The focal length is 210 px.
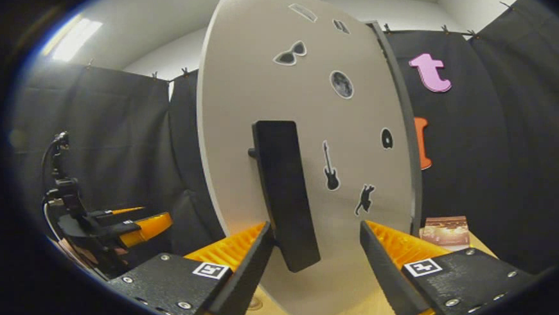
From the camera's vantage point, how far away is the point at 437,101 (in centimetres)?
76.2

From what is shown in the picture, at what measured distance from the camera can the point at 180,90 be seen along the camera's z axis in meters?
1.257

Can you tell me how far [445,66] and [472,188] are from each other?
2.508 ft

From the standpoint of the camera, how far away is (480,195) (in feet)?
2.112

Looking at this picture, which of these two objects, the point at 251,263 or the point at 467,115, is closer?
the point at 251,263

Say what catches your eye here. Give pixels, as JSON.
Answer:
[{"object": "open cabinet door", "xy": [299, 103]}]

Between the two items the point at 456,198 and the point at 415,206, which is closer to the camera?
the point at 415,206

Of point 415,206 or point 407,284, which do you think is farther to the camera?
point 415,206

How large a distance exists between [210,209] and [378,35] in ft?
4.308

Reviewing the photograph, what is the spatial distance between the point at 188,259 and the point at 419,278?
109mm

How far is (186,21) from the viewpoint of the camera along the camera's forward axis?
1692 millimetres

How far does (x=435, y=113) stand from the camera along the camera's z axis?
0.772m

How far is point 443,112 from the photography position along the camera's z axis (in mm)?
752

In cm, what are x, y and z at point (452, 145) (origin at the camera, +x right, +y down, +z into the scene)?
(83.2, -5.5, 73.4)

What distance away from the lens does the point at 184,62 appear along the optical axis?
1854mm

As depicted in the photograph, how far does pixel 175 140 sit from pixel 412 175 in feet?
4.288

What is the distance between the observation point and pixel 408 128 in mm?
355

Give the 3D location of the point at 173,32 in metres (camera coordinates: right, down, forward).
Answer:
(-1.410, -1.676, 1.821)
